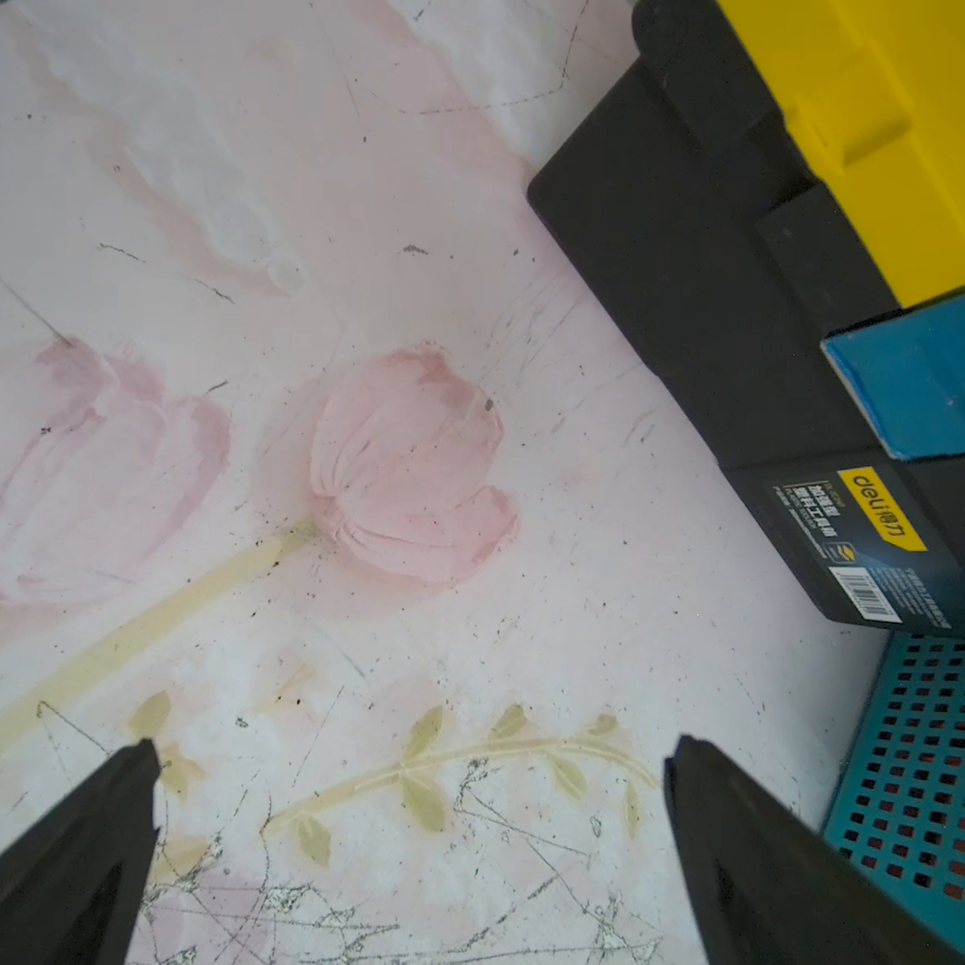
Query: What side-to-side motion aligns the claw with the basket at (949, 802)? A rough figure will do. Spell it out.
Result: Right twenty-eight centimetres.
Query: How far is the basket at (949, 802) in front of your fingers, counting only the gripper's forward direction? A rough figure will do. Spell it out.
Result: Twelve centimetres.
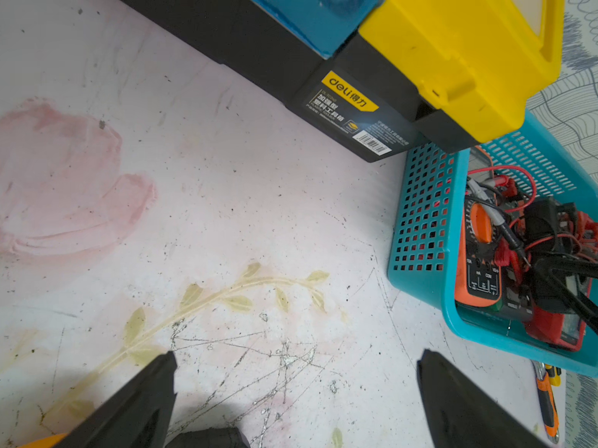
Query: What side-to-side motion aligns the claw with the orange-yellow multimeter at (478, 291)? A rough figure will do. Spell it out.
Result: Right eighteen centimetres.
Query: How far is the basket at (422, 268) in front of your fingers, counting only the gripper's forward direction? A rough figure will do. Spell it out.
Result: Fifteen centimetres.
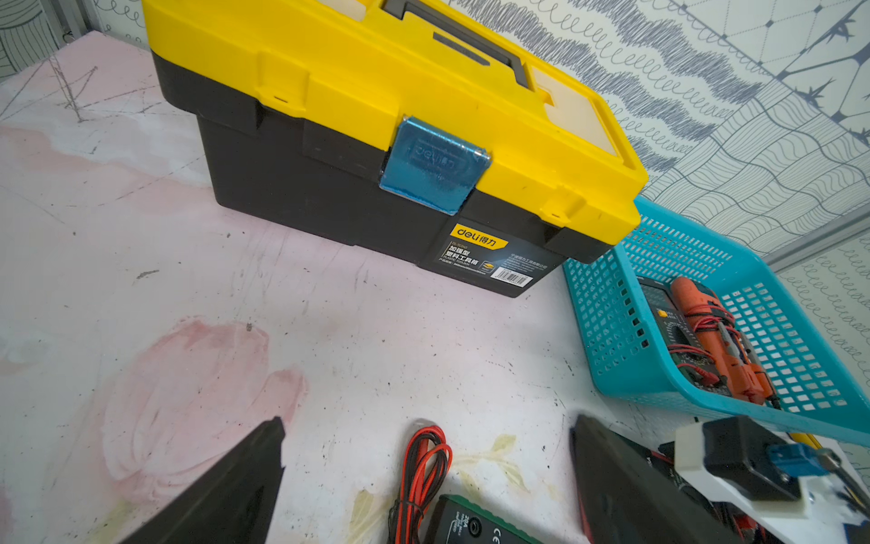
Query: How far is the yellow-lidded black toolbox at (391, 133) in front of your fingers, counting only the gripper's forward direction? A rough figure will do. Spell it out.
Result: Fifteen centimetres.
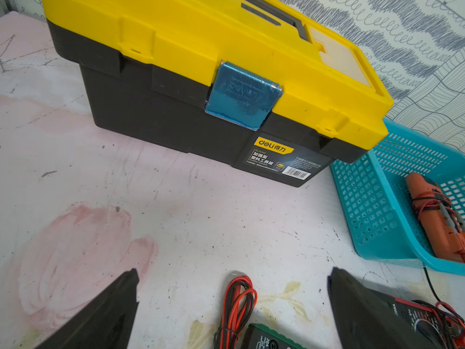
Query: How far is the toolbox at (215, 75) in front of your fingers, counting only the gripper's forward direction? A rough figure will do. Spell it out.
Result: Fifteen centimetres.
